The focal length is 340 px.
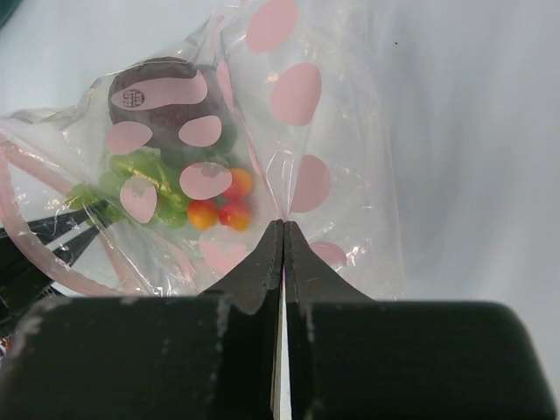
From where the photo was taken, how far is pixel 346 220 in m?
0.238

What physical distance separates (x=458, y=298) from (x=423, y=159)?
93 mm

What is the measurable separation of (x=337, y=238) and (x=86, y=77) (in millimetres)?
359

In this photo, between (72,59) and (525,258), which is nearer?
(525,258)

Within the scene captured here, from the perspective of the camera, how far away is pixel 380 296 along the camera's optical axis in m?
0.222

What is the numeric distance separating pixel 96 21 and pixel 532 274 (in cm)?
48.4

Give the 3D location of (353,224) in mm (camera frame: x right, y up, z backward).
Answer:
(54, -8, -236)

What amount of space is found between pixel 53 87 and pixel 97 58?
0.097 metres

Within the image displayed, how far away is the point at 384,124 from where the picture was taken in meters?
0.222

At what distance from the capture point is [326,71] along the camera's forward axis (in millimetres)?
239

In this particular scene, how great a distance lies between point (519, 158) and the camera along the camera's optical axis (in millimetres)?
182

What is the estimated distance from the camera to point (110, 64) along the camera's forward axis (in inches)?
14.03

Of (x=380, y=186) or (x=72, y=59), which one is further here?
(x=72, y=59)

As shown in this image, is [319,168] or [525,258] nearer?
[525,258]

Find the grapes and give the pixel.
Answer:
(140, 179)

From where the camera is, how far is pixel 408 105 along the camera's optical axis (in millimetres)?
211

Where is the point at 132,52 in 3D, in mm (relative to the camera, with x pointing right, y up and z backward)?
(-158, 173, -338)

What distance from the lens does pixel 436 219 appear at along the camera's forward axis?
0.206m
